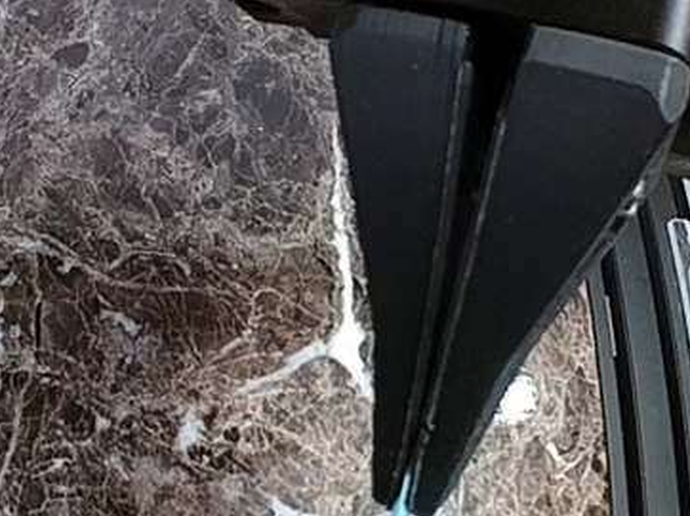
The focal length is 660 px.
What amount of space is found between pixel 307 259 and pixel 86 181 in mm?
94

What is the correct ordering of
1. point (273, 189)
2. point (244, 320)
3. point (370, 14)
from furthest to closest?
point (273, 189)
point (244, 320)
point (370, 14)

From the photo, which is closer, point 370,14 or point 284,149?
point 370,14

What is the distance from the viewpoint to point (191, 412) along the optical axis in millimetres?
219

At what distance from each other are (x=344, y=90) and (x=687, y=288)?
0.895 feet

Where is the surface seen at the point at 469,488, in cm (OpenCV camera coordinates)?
(4.6, 8.6, 23.0)

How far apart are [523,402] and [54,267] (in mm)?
190

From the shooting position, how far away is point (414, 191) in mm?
86

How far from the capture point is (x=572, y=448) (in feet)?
0.812

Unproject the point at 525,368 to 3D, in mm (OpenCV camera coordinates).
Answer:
(73, 45, 257)

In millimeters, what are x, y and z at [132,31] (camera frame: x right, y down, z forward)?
(-99, -106, 283)

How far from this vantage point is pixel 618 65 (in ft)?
0.227

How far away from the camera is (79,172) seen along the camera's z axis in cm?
24.7

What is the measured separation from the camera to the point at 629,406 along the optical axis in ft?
0.861

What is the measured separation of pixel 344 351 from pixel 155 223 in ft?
0.287

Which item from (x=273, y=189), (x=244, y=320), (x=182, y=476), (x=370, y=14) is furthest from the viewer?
(x=273, y=189)

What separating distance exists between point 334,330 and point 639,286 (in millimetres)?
152

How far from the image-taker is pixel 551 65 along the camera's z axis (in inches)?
2.85

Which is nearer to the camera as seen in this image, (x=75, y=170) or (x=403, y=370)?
(x=403, y=370)

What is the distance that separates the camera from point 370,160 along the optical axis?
3.44 inches

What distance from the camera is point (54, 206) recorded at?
23.8cm

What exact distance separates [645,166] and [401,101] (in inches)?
1.25

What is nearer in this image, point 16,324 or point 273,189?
point 16,324
